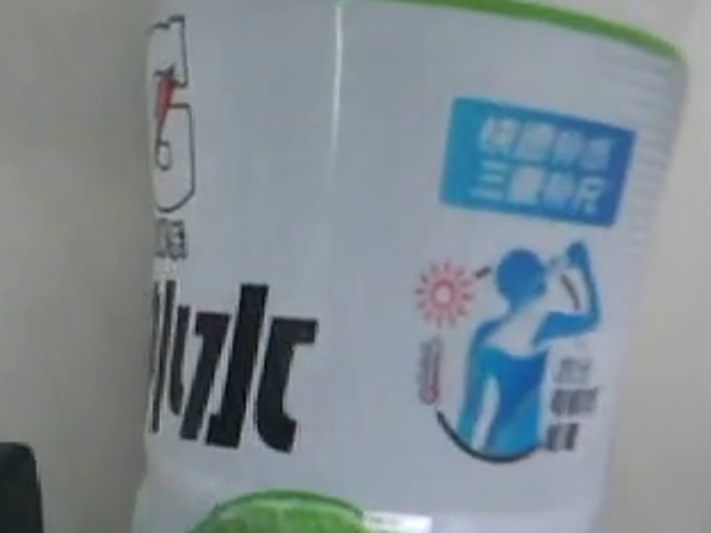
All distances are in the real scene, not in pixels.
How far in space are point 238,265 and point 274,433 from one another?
1.9cm

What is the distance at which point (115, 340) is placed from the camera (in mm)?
172

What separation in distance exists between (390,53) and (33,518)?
60mm

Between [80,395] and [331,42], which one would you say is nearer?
[331,42]

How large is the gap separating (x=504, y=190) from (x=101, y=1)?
8.1 centimetres

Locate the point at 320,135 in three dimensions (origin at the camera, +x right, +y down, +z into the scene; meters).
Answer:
(-0.004, -0.014, 0.118)

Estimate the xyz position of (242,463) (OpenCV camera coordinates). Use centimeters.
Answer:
(-1.2, 2.1, 12.3)

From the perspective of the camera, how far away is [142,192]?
173 mm

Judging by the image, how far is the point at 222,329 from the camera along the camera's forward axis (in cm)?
12.5

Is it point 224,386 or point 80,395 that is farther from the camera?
point 80,395

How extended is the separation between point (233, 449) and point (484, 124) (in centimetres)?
4.4

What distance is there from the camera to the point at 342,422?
0.119m

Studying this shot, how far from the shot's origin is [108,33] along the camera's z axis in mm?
170

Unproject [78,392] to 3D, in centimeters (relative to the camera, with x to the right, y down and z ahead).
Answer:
(-4.1, 1.9, 17.1)

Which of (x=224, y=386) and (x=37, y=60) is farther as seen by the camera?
(x=37, y=60)

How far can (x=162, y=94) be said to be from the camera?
13.3cm

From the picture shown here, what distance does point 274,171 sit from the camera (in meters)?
0.121

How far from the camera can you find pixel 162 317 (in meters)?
0.134

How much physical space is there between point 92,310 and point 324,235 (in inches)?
2.52

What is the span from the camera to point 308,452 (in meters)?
0.120
